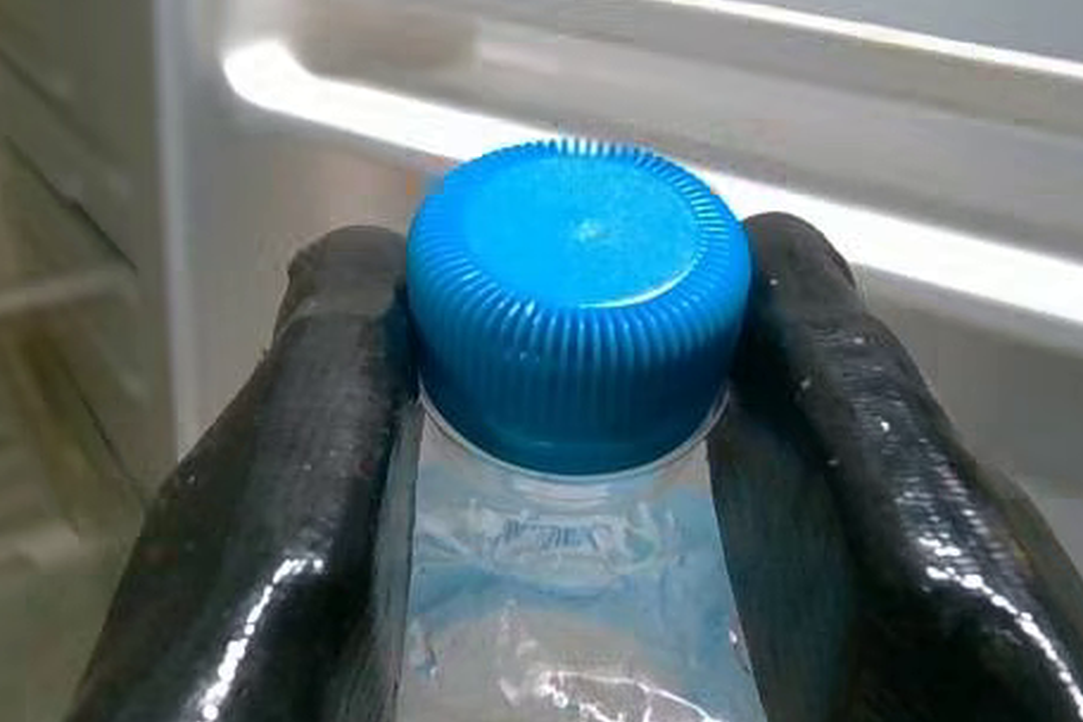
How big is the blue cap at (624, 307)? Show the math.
Real size ≈ 2.8 cm
Opposite edges: (412, 307), (742, 307)
Size in pixels = 742 − 412 = 330 px
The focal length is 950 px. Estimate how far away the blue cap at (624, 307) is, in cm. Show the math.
Depth = focal length × real size ÷ size in pixels = 950 × 2.8 ÷ 330 = 8.1 cm
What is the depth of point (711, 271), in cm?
8.0
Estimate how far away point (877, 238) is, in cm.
19.9
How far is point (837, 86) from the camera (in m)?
0.200
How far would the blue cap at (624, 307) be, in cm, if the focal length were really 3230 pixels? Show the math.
Depth = focal length × real size ÷ size in pixels = 3230 × 2.8 ÷ 330 = 27.4 cm
